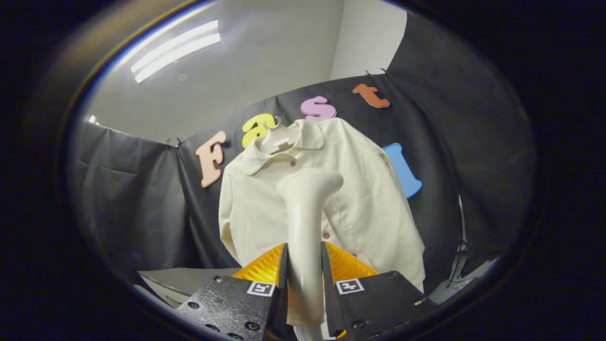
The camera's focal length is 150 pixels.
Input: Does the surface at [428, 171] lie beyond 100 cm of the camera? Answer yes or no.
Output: No.
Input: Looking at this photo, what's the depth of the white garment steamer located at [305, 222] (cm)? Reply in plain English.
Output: It's about 13.9 cm away.
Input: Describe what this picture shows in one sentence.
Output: A gripper holds a white, steamer-like device in front of a cream button-up shirt hanging against a black curtain with colorful letters on it.
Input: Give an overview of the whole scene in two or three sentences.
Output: Seen through a round fisheye view, a cream long-sleeved shirt with buttons hangs in front of black fabric decorated with colorful letters. A black gripper with yellow-orange fingers and small square markers holds a white device with a rounded head in front of the shirt. Above the fabric are pale room surfaces and a bright ceiling light.
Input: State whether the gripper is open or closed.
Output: Closed around a white object
